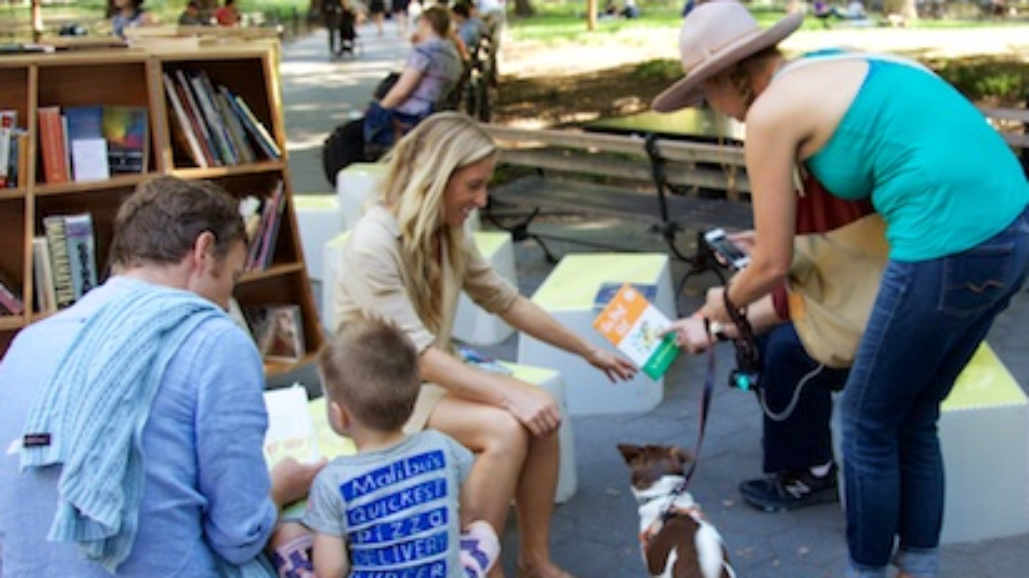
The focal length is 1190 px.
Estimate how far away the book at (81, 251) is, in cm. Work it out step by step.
Edges: (78, 214), (87, 292)
True span ~ 31.3 cm
Span in the image = sqrt((87 - 78)**2 + (292 - 214)**2) = 79 px
Distance from the camera = focal length * true span / span in the image = 1190 * 31.3 / 79 = 471.5 cm
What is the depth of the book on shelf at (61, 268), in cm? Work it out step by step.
Edges: (51, 216), (66, 306)
True span ~ 35.6 cm
Span in the image = sqrt((66 - 51)**2 + (306 - 216)**2) = 91 px
Distance from the camera = focal length * true span / span in the image = 1190 * 35.6 / 91 = 465.5 cm
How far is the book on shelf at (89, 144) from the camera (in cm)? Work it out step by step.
Edges: (82, 105), (92, 181)
True span ~ 31.2 cm
Span in the image = sqrt((92 - 82)**2 + (181 - 105)**2) = 77 px
Distance from the camera = focal length * true span / span in the image = 1190 * 31.2 / 77 = 482.2 cm
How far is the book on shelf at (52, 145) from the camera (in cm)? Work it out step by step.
Edges: (50, 106), (58, 183)
True span ~ 31.1 cm
Span in the image = sqrt((58 - 50)**2 + (183 - 106)**2) = 77 px
Distance from the camera = focal length * true span / span in the image = 1190 * 31.1 / 77 = 480.6 cm
